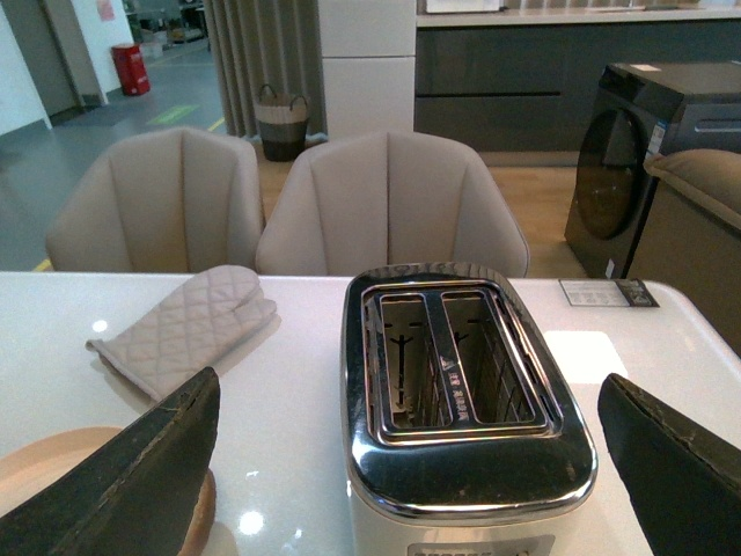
The off-center distance of the toaster at (463, 462) from the gripper centerline is 4.5 centimetres right.
Looking down the gripper's axis, the fingertips are behind the toaster at (463, 462) by 9.9 centimetres.
